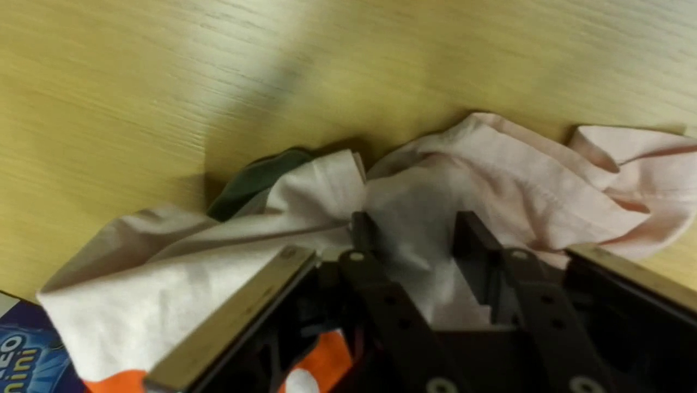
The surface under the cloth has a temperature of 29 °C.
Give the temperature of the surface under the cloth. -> 29 °C
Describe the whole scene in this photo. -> A dark gripper reaches in from the bottom of the view over crumpled pale cloth lying on a light wood-grain surface. Some orange material with a white spot and a bit of dark green fabric show around the cloth. Part of a blue package with printed lettering is visible in the lower left corner.
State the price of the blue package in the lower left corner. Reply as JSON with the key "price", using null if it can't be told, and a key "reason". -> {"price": null, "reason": "The photo doesn't show what the package costs."}
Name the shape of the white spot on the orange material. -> Round, like a dot
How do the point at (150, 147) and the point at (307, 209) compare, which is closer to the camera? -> point at (307, 209)
